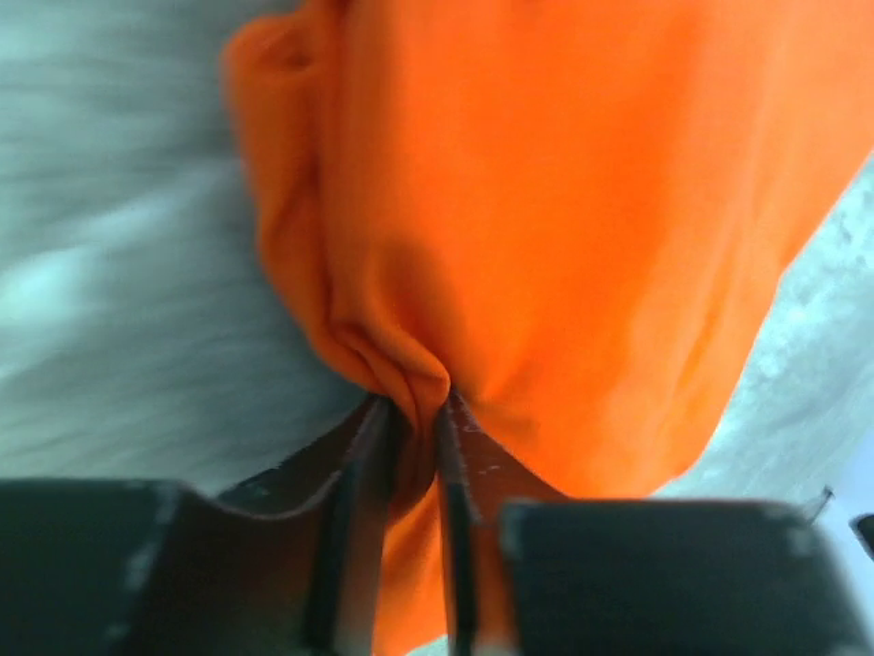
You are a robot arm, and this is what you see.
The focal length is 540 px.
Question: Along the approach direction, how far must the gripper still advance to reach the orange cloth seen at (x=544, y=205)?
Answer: Approx. 36 millimeters.

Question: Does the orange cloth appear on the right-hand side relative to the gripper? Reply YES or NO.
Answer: YES.

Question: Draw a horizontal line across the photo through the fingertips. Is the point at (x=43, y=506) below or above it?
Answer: Below.

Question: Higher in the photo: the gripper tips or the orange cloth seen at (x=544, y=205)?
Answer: The orange cloth seen at (x=544, y=205).

